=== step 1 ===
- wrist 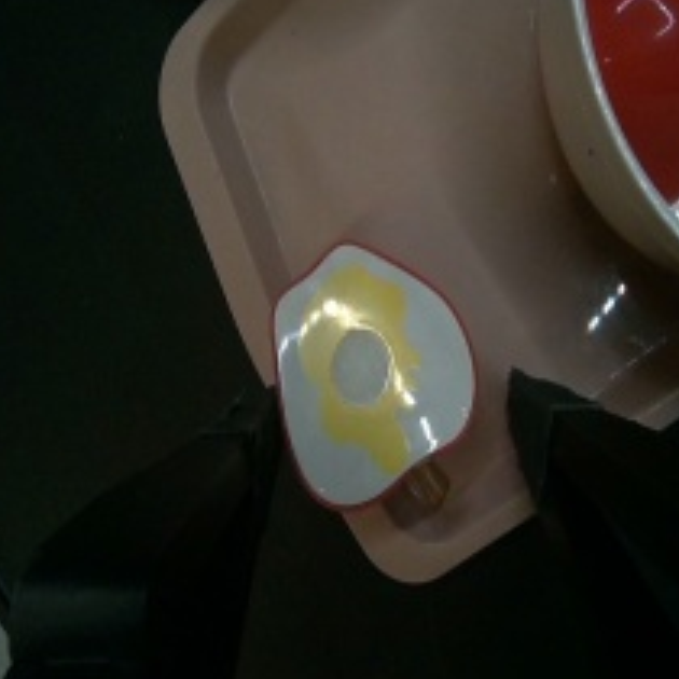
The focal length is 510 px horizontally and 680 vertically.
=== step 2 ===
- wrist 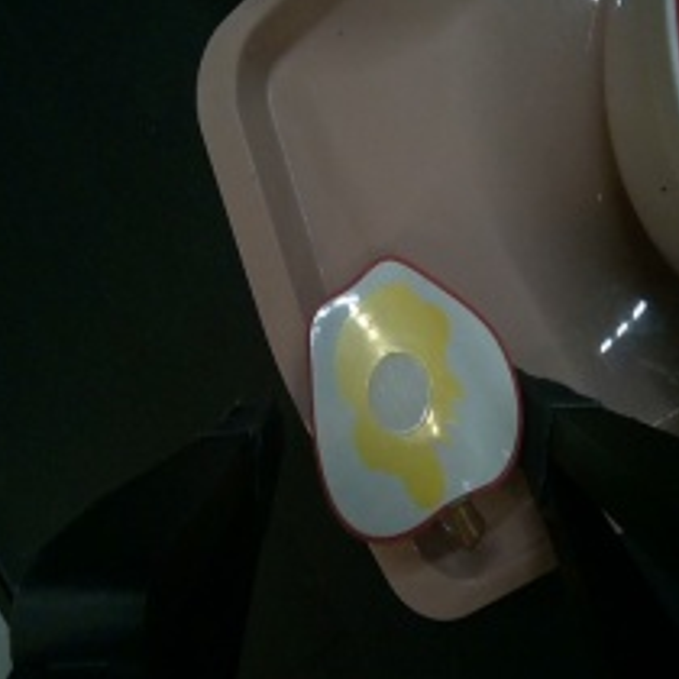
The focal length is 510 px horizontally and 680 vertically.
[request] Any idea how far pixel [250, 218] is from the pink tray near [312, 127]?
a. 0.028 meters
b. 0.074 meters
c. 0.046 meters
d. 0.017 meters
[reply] a
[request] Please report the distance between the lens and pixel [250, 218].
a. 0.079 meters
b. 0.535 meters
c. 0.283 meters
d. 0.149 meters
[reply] d
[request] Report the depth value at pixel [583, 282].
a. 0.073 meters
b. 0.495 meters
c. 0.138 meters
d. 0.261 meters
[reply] c
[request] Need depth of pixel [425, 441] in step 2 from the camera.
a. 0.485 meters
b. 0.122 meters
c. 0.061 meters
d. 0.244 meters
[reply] b
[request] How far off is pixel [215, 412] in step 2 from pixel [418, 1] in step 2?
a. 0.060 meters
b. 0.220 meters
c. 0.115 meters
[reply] c
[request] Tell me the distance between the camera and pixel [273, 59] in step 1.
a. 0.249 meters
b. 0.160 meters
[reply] b
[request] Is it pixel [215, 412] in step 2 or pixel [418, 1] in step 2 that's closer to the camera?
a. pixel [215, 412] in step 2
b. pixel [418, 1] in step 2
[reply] b
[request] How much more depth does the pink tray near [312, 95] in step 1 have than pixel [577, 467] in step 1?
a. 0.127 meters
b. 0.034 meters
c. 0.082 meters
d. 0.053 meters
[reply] d
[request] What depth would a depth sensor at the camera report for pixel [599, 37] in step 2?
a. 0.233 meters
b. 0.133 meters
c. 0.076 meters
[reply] b
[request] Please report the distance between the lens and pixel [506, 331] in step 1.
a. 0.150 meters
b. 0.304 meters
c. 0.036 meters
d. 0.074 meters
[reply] a
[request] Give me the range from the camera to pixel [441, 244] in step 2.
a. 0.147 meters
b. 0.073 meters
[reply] a
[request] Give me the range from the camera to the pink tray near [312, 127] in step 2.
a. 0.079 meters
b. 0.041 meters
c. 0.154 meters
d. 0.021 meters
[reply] c
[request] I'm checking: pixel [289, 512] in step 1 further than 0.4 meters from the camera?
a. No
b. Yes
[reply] a
